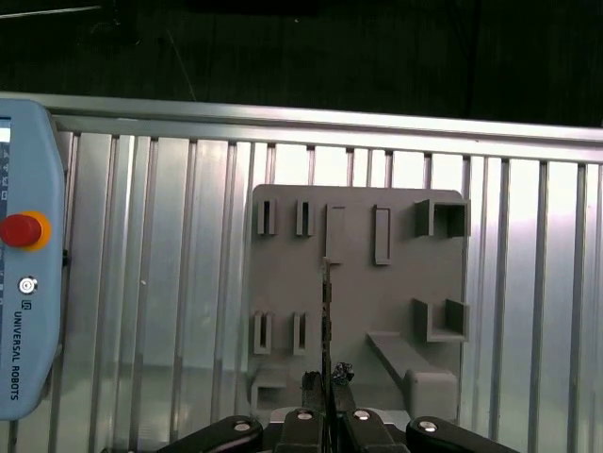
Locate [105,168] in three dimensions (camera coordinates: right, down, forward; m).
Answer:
(-0.194, -0.063, 0.370)

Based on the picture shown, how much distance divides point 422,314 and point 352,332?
69mm

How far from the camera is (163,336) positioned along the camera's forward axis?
36.7 cm

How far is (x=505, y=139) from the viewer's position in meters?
0.376

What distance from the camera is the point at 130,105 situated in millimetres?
372

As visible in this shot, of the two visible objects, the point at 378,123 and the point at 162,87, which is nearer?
the point at 378,123

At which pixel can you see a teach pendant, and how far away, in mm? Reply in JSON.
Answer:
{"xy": [29, 283], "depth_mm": 333}

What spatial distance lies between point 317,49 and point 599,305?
1051mm

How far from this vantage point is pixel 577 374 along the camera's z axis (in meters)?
0.368

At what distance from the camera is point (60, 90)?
114.9 cm

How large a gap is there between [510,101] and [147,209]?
1.207 metres

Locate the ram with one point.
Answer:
[326,311]

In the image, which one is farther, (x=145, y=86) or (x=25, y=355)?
(x=145, y=86)

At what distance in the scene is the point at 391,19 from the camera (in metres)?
1.171

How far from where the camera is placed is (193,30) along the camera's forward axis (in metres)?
1.160

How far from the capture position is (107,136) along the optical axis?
0.371 metres

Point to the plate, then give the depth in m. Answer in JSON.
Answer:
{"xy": [358, 283], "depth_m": 0.364}

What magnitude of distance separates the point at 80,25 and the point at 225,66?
1.544 feet

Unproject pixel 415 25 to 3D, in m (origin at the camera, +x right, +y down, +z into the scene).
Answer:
(0.363, -0.653, 1.171)
